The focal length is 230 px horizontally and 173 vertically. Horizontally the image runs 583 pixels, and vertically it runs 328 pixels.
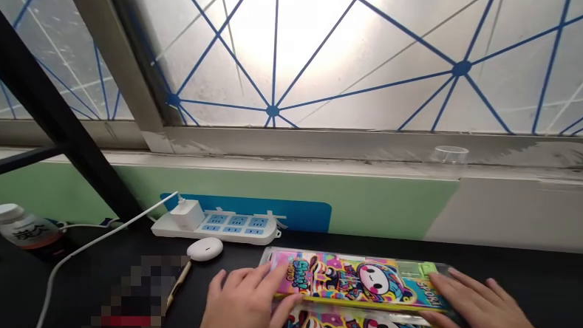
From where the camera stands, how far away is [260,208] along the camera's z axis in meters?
0.45

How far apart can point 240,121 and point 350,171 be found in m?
0.22

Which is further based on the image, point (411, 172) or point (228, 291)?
point (411, 172)

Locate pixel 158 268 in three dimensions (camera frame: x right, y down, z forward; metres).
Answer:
(-0.253, 0.260, 0.396)

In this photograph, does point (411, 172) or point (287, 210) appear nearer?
point (411, 172)

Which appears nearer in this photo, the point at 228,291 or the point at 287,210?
the point at 228,291

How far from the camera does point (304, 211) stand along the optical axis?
0.44 metres

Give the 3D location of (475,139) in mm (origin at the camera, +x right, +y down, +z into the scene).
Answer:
(299, -50, 403)

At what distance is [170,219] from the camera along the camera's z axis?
0.42 meters

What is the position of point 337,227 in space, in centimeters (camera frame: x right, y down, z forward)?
(9.4, 17.0, 45.2)

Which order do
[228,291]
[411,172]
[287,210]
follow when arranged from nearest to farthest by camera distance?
[228,291], [411,172], [287,210]

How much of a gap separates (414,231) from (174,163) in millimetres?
487

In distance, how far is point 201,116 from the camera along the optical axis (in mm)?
436

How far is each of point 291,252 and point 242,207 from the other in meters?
0.18

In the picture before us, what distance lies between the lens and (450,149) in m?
0.37

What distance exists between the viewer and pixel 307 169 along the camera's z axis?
39.7 cm

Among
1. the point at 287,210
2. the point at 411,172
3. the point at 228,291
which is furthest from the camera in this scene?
the point at 287,210

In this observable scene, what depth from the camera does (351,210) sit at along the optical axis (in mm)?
421

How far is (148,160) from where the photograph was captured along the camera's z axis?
0.44m

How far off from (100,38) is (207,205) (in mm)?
366

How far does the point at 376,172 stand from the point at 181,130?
0.37 metres

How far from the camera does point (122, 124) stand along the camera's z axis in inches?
20.23

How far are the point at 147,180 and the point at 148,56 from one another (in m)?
0.26
